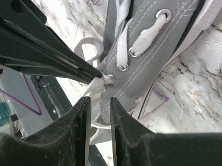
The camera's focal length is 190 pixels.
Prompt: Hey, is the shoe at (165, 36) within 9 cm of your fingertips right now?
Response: Yes.

